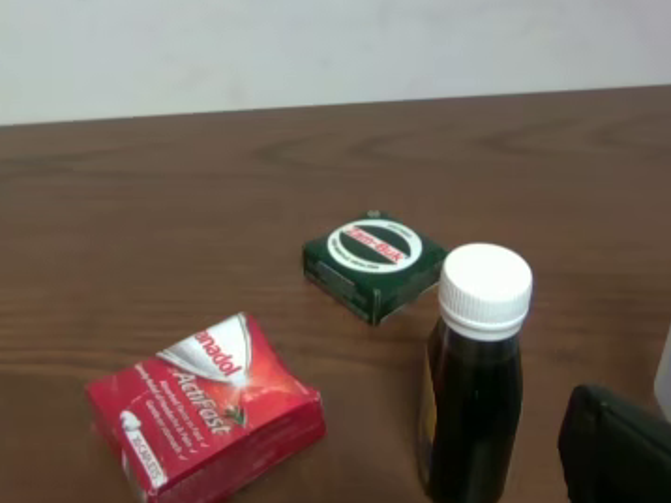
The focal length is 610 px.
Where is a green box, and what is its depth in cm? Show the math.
Position in the image: (372, 261)
Opposite edges: (333, 231), (418, 295)
Apparent span = √((418 - 333)² + (295 - 231)²) = 106 px
True span ≈ 6.5 cm
Distance from the camera = focal length · true span / apparent span = 610 · 6.5 / 106 = 37.4 cm
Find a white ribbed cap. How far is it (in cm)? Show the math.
Position in the image: (484, 274)
Opposite edges: (485, 244), (485, 340)
Apparent span = 340 - 244 = 96 px
True span ≈ 3.4 cm
Distance from the camera = focal length · true span / apparent span = 610 · 3.4 / 96 = 21.6 cm
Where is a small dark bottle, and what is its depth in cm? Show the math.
Position in the image: (471, 396)
Opposite edges: (424, 374), (520, 383)
Apparent span = √((520 - 424)² + (383 - 374)²) = 96 px
True span ≈ 3.4 cm
Distance from the camera = focal length · true span / apparent span = 610 · 3.4 / 96 = 21.6 cm
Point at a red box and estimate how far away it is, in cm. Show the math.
Position in the image: (205, 411)
Opposite edges: (122, 462), (290, 375)
Apparent span = √((290 - 122)² + (462 - 375)²) = 189 px
True span ≈ 8.1 cm
Distance from the camera = focal length · true span / apparent span = 610 · 8.1 / 189 = 26.1 cm
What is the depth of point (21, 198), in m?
0.515
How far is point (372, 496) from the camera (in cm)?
26.0
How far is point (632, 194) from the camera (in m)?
0.437
